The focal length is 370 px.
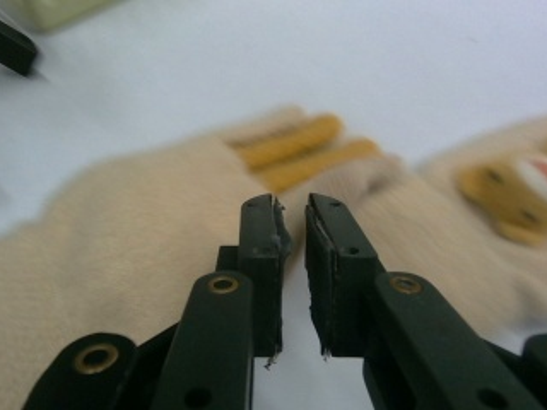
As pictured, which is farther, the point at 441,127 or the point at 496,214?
the point at 441,127

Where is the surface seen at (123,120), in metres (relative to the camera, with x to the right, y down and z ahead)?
(-0.083, -0.047, 0.203)

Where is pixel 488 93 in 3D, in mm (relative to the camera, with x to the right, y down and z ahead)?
(127, -66, 224)

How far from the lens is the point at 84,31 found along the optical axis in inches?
9.58

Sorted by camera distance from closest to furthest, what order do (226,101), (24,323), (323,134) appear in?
(24,323)
(323,134)
(226,101)

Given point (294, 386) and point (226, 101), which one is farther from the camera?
point (226, 101)

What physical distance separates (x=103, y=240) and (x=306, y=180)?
0.299ft

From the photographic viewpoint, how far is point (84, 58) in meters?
0.228

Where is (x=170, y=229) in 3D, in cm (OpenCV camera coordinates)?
(-4.3, 1.0, 15.1)

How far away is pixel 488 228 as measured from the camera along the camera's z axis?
155mm

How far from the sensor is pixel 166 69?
0.226 m

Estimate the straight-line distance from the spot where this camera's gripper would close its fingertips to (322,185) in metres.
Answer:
0.046

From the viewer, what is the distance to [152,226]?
154 mm

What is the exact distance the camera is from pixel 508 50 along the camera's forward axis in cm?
24.7

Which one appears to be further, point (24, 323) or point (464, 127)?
point (464, 127)

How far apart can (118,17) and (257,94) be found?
0.404 ft

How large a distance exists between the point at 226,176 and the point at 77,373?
0.126 meters

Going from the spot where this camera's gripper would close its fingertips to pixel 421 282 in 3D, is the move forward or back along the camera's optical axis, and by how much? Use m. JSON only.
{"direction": "back", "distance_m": 0.041}

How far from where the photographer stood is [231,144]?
0.616 ft

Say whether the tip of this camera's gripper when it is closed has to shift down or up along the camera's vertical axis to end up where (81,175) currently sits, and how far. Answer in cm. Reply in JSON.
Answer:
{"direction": "up", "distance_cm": 2.1}

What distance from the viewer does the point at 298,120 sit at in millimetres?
200

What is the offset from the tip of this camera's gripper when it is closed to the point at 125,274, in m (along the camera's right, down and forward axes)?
(-0.060, 0.019, 0.024)

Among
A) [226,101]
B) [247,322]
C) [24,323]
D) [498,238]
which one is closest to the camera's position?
[247,322]

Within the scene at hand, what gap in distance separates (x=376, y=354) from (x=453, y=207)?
0.108 m

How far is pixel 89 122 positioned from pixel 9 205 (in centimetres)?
6.0

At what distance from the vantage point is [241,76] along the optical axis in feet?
0.735

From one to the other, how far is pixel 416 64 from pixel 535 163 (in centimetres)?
11.1
